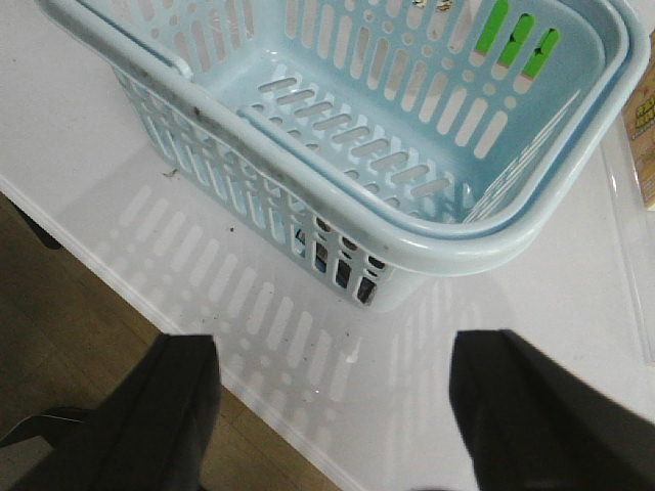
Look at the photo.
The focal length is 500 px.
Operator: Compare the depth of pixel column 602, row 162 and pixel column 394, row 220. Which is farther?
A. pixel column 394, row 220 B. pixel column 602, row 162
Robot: B. pixel column 602, row 162
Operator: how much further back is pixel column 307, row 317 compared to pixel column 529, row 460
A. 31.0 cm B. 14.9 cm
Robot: A. 31.0 cm
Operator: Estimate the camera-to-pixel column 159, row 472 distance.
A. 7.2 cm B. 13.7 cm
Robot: A. 7.2 cm
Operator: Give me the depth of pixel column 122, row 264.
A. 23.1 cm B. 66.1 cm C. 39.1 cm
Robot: C. 39.1 cm
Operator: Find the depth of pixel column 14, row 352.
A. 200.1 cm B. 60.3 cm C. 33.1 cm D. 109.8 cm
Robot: D. 109.8 cm
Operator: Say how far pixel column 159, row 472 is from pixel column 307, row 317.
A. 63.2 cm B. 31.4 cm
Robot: B. 31.4 cm
